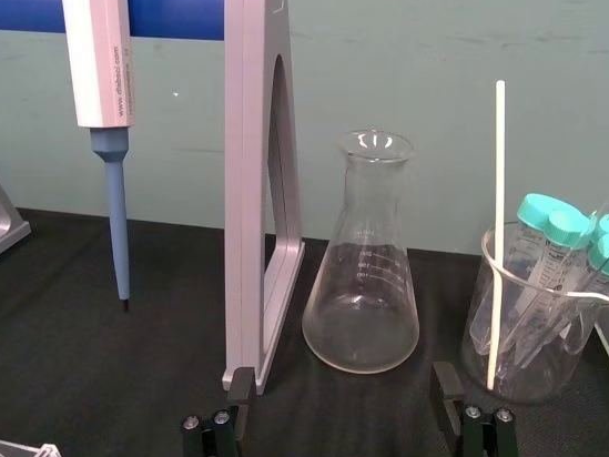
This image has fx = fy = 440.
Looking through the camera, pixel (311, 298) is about 11.9 in away.
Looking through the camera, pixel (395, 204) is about 10.0 in away.
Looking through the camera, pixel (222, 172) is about 28.7 in away.
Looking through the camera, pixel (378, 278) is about 10.2 in away.
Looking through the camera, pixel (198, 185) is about 29.7 in away.
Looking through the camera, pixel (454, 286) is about 14.5 in away.
